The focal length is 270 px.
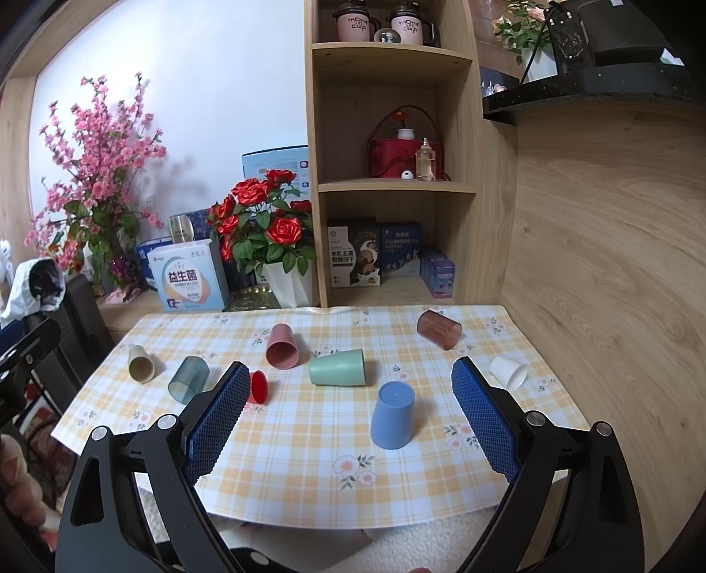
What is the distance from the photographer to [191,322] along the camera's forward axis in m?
0.74

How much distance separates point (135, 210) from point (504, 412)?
143.4 centimetres

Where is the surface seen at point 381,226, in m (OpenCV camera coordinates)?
(0.118, -0.237, 0.943)

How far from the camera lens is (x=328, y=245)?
85.2 centimetres

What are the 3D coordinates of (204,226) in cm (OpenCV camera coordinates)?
(-50.1, -23.1, 83.6)

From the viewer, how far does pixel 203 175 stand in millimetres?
909

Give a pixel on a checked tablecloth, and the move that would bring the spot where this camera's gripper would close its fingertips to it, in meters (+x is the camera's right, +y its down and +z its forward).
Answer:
(309, 445), offset (-0.065, 0.212, 0.263)

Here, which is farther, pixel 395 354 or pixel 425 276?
pixel 425 276

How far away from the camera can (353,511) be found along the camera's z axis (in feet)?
0.94

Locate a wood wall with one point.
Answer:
[609, 265]

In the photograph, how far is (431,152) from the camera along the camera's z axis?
646 millimetres

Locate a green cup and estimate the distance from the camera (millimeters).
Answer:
(338, 367), 490 millimeters

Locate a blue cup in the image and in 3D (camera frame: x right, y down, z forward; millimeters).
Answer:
[393,415], at (62, 171, 349)

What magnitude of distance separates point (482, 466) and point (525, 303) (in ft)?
1.50

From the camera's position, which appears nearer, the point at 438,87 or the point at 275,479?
the point at 275,479

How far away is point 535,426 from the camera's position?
6.3cm

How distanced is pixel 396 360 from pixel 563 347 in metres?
0.39

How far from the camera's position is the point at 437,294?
859 mm

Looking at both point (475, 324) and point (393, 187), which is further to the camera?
point (475, 324)

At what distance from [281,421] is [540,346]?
23.84 inches

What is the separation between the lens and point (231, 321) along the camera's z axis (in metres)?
0.74
